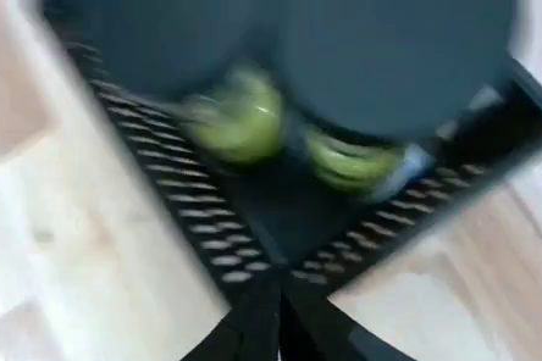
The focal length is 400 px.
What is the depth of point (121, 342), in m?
0.191
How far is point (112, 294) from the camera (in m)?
0.193
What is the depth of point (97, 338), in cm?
19.4
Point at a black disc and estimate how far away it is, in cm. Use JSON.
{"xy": [390, 61], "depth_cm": 7.5}
